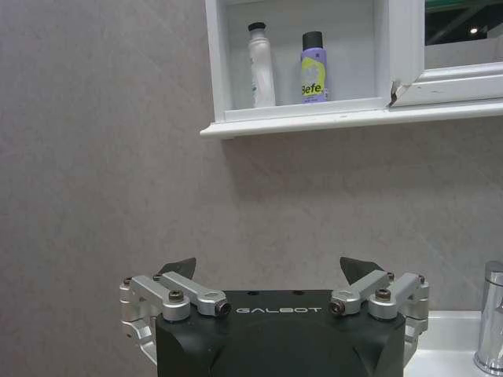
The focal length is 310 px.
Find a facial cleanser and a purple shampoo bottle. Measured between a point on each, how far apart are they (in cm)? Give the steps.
Facial cleanser: at (259, 65), depth: about 52.8 cm
Purple shampoo bottle: at (314, 68), depth: about 51.2 cm
Offset in the image plane: about 9.2 cm
Depth offset = 52.8 - 51.2 = 1.6 cm
Total distance = sqrt(offset in the image plane^2 + depth offset^2) = sqrt(9.2^2 + 1.6^2) = 9.3 cm
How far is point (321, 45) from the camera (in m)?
0.514
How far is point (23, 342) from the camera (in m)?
0.752
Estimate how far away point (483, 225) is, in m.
0.572
